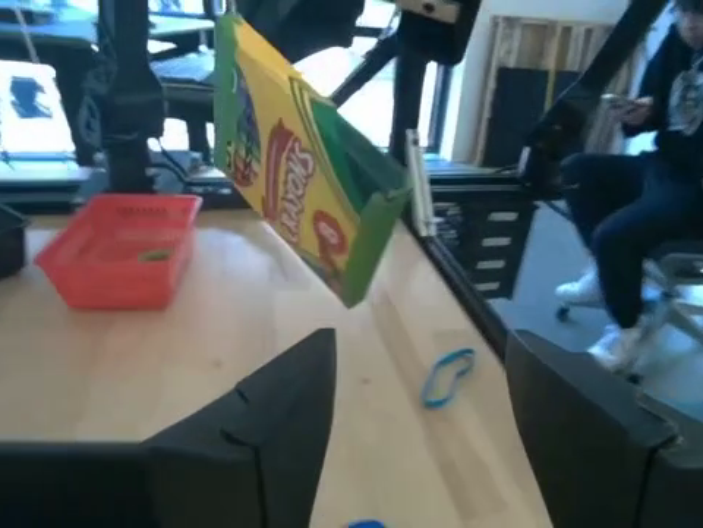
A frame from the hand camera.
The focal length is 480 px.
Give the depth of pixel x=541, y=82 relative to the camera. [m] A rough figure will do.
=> 3.51 meters
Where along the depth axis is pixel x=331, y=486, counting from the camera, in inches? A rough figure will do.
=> 12 inches
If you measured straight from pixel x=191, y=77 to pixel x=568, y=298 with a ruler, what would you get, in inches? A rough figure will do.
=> 63 inches
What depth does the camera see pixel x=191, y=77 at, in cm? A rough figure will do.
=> 100 centimeters
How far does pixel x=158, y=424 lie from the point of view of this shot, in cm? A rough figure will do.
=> 34 centimeters
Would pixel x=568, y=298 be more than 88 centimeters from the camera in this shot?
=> Yes
